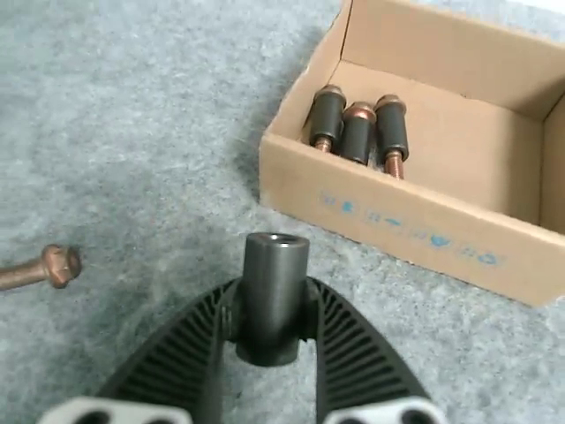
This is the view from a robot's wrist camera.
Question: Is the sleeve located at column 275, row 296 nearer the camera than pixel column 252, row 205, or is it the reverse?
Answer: The sleeve located at column 275, row 296.

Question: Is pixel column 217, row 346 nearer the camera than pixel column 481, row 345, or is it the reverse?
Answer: Pixel column 217, row 346.

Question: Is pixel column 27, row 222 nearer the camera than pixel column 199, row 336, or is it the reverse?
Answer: Pixel column 199, row 336.

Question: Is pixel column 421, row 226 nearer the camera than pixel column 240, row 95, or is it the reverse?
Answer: Pixel column 421, row 226.

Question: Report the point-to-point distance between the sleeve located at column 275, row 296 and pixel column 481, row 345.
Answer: 0.119 m.

